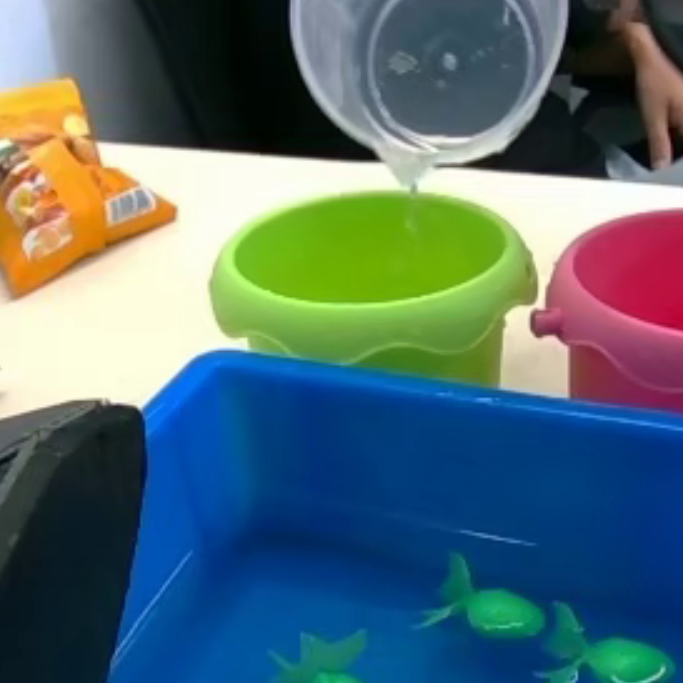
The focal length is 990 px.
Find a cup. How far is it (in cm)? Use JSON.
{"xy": [426, 18], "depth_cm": 38.0}
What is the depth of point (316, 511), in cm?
34.8
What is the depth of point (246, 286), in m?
0.339
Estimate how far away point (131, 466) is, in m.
0.092
